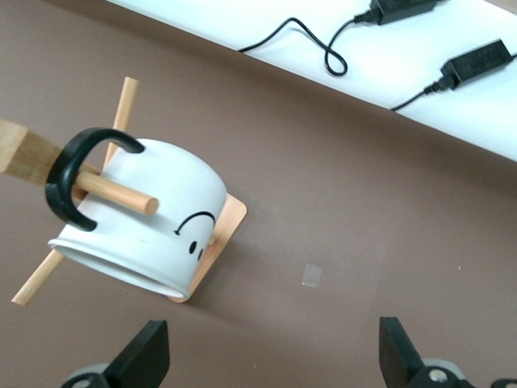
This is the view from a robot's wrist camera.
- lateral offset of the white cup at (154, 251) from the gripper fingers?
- 7.7 cm left.
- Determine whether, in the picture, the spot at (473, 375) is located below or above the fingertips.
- Below.
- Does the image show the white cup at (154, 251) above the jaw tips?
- Yes.
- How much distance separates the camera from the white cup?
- About 21.6 cm.
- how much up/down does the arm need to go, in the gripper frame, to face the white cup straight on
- 2.1 cm up.
